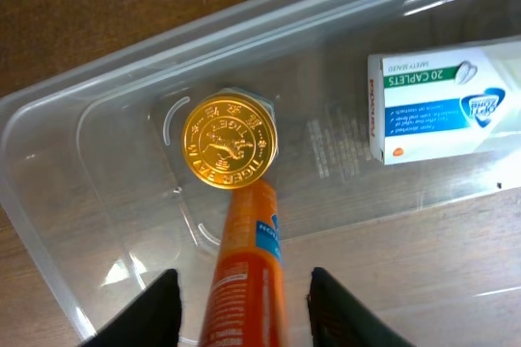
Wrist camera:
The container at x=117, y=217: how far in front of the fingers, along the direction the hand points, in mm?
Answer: 104 mm.
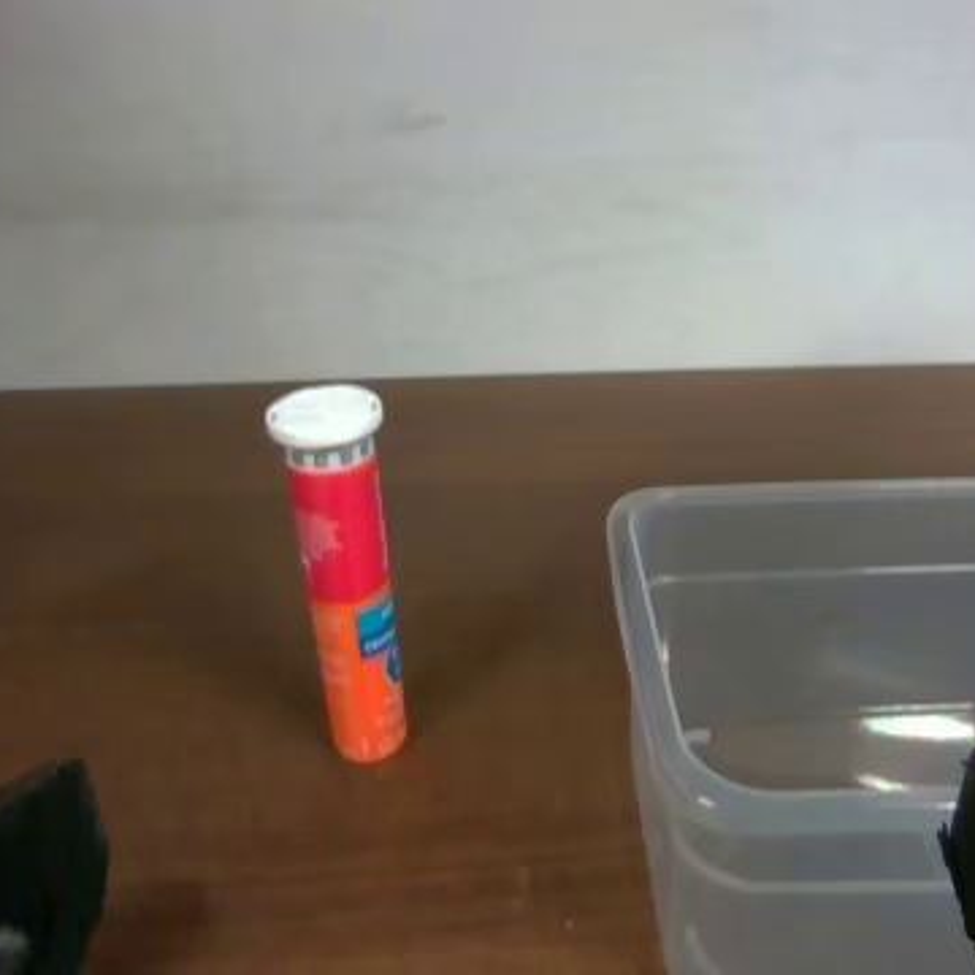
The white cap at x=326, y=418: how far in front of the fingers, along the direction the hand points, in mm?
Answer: 175 mm.
